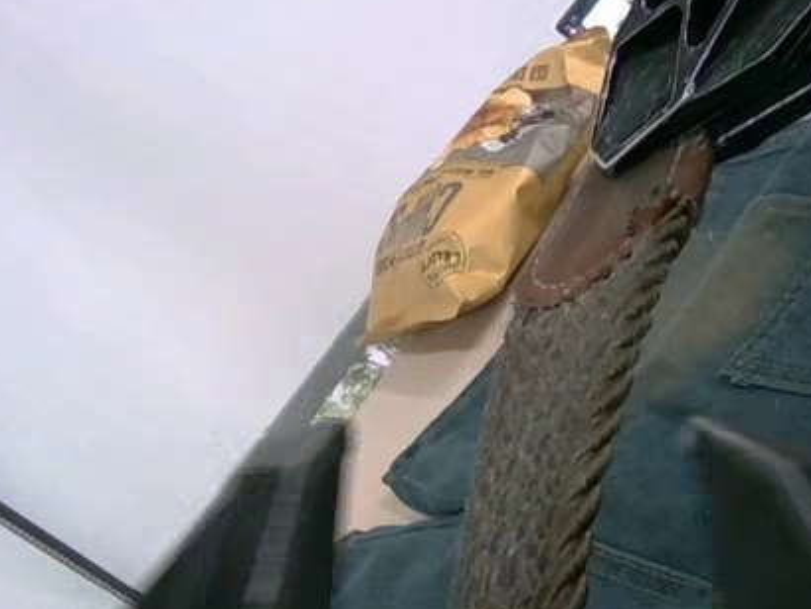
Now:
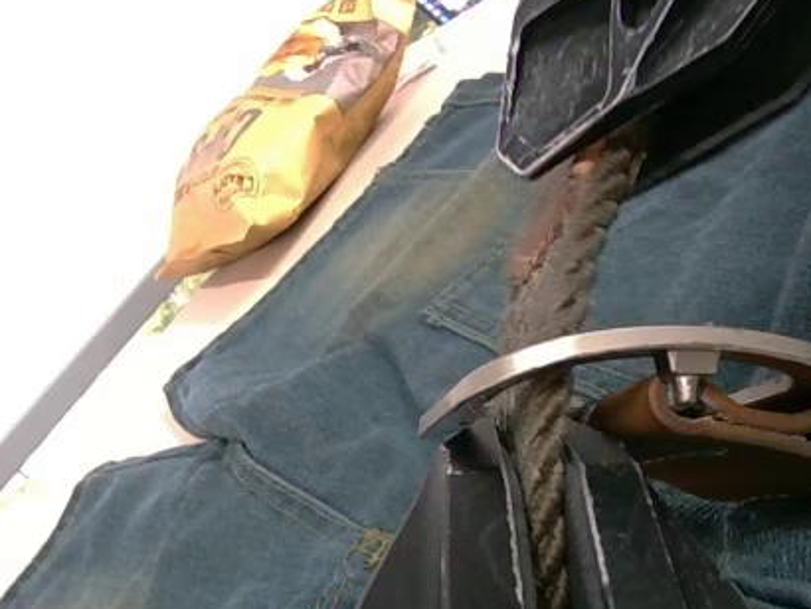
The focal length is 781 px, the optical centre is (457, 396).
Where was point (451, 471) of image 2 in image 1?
on the gripper
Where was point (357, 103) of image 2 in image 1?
[554, 170]
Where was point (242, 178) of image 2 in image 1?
[449, 254]
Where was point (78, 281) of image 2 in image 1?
[284, 349]
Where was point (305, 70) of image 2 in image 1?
[501, 140]
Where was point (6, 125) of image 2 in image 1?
[220, 209]
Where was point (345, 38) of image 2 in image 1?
[538, 106]
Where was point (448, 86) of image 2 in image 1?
hidden
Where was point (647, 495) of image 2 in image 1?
on the gripper
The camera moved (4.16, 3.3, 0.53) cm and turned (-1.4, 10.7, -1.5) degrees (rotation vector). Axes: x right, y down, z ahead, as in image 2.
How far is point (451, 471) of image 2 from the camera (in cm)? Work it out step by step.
Same point in image 1: it moves with the camera, so can't triangulate
Depth by eye ≈ 7.7 cm
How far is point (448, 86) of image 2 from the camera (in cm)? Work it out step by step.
Same point in image 1: hidden, so can't triangulate
Depth by eye ≈ 54.6 cm
